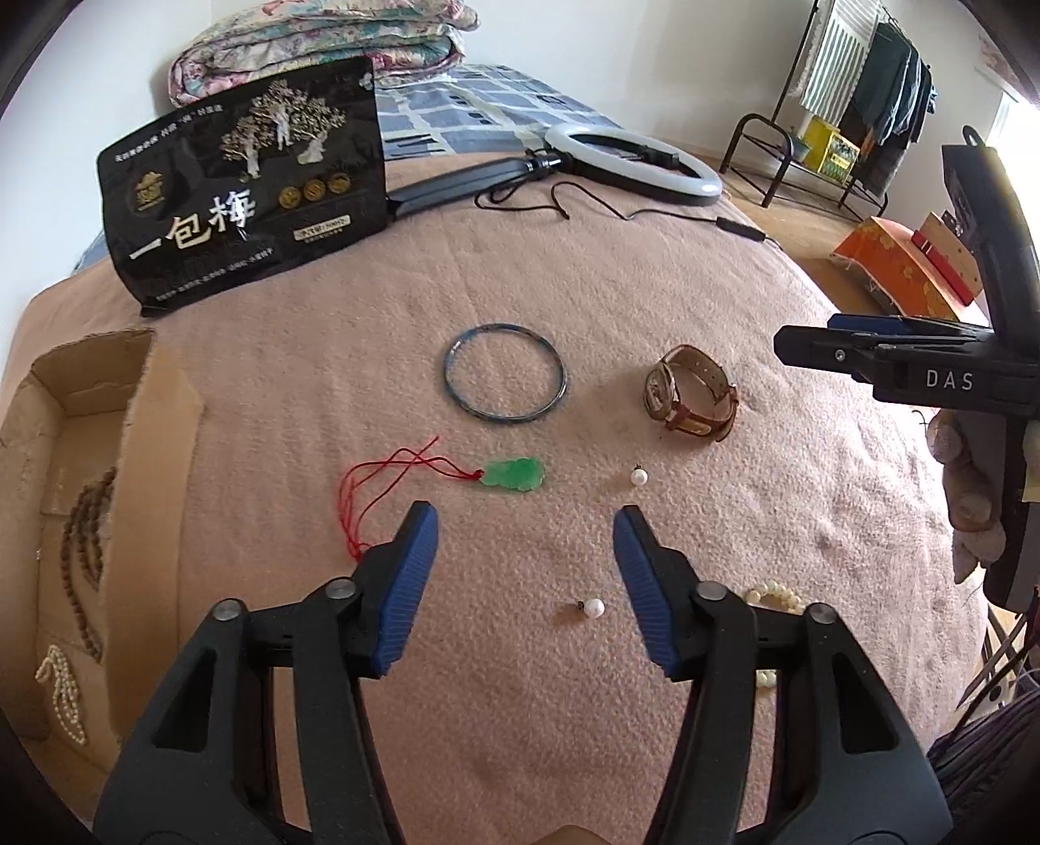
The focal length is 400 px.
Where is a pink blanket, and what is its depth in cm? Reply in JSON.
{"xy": [585, 273], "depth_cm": 29.3}
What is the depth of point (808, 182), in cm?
172.5
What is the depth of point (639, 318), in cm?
27.1
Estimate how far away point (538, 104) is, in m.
0.685
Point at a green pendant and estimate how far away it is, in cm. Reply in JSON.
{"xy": [513, 474], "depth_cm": 19.2}
